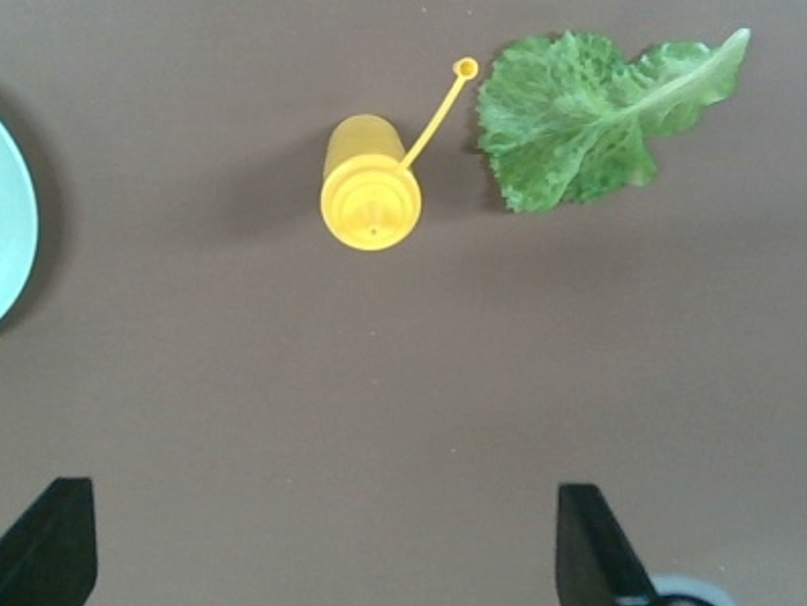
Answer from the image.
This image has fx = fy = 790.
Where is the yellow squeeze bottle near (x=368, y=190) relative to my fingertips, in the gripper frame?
Right by 0.005 m, then up by 0.048 m, then forward by 0.207 m

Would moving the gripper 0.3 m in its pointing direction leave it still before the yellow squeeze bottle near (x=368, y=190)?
Nope

